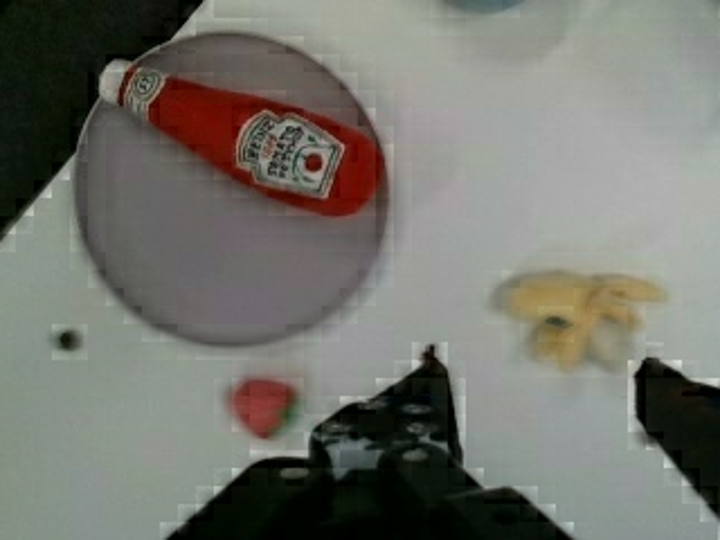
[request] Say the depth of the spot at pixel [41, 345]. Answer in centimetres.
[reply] 59.4
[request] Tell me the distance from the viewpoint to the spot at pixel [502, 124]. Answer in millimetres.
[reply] 574
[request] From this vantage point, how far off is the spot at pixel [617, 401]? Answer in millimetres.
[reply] 561
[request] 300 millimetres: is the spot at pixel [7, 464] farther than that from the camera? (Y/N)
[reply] Y
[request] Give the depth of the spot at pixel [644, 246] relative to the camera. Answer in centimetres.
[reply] 56.2
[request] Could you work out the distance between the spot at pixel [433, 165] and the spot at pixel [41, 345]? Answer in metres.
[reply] 0.354
